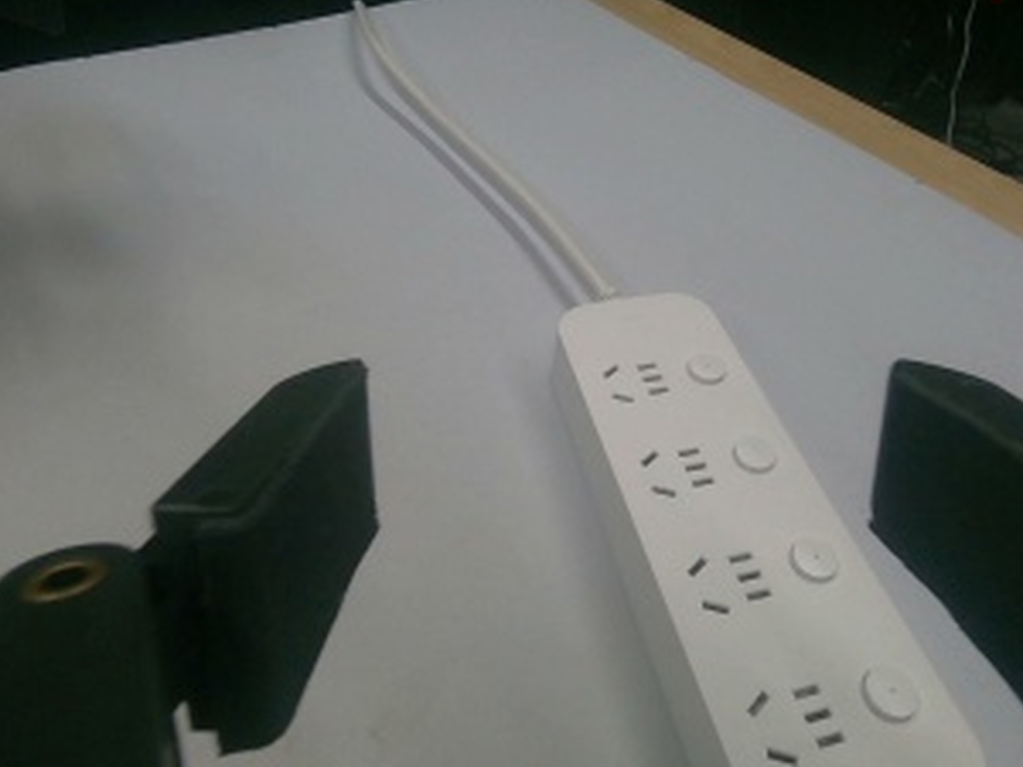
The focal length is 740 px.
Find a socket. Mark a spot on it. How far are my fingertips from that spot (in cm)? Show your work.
Where the fingertips would meet: at (599, 400), depth ~ 11.2 cm
Socket: at (796, 673), depth ~ 20.1 cm
Ahead = object depth - fingertip depth = 20.1 - 11.2 = 8.9 cm
Right of the fingertips ~ 6.1 cm
Down from the fingertips ~ 8.0 cm
Distance = sqrt(ahead**2 + right**2 + down**2) = sqrt(8.9**2 + 6.1**2 + 8.0**2) = 13.4 cm
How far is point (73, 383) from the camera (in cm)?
29.4
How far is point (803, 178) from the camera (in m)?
0.44
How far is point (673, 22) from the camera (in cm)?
62.2
